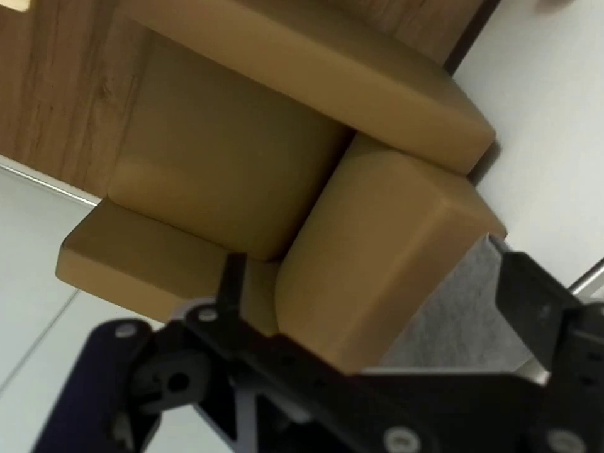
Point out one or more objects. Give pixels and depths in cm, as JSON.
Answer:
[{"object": "grey towel", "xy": [457, 320], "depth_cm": 60.3}]

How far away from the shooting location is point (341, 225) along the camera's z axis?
96.0 cm

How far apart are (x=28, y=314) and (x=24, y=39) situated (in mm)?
894

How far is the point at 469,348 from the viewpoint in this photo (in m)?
0.568

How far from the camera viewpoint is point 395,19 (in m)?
1.350

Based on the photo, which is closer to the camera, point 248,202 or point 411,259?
point 411,259

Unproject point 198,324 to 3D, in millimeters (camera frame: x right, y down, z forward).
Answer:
(-25, 24, 111)

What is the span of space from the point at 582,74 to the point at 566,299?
77.5 centimetres

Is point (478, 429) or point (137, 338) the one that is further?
point (137, 338)

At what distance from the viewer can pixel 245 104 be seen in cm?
105.2

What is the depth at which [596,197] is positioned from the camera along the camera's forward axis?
61.4 centimetres

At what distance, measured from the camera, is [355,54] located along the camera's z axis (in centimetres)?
81.9

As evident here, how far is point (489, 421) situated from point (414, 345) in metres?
0.620

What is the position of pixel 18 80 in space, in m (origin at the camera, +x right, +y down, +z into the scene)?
(-0.977, -0.505, 1.570)

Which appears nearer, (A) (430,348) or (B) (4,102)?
(A) (430,348)

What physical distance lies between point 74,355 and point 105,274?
458mm

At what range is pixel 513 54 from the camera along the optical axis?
1.021m

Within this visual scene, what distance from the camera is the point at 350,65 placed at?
2.559 feet
